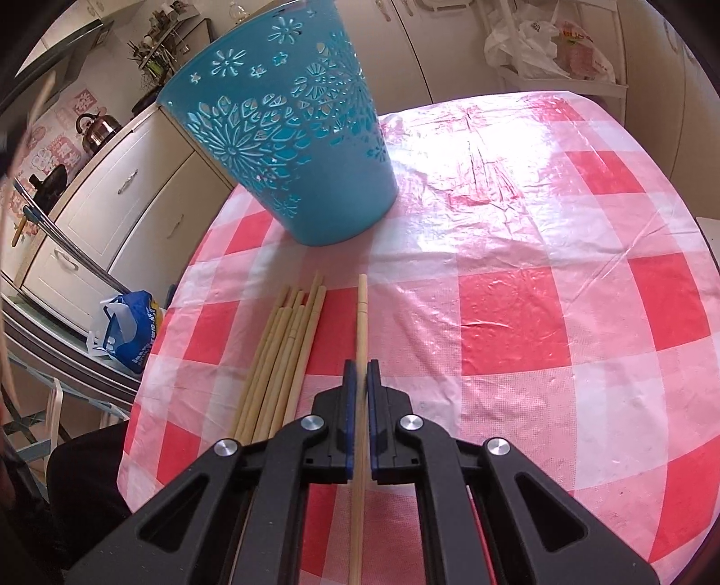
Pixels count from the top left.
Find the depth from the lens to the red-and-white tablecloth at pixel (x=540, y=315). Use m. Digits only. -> 0.119
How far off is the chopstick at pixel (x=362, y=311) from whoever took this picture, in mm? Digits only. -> 158
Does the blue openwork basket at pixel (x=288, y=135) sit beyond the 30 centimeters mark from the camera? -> No
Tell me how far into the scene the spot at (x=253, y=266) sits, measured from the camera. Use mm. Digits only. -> 232
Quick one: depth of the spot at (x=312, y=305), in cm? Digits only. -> 18.0
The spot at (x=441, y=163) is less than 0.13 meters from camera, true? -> No
